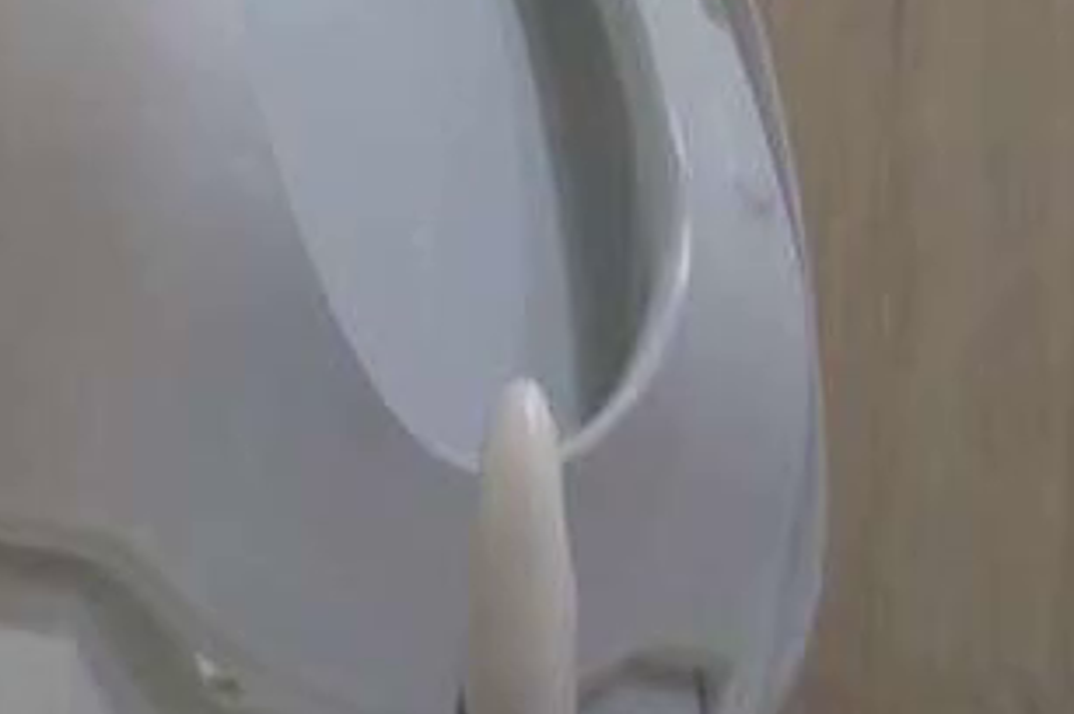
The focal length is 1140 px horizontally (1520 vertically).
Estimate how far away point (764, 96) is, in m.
0.505
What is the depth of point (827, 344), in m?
0.825
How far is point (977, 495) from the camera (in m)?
0.730
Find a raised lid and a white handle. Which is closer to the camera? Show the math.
Raised lid: at (365, 218), depth ≈ 41.9 cm
White handle: at (519, 547), depth ≈ 19.4 cm
Compare the depths: 19.4 < 41.9
Closer to the camera: white handle
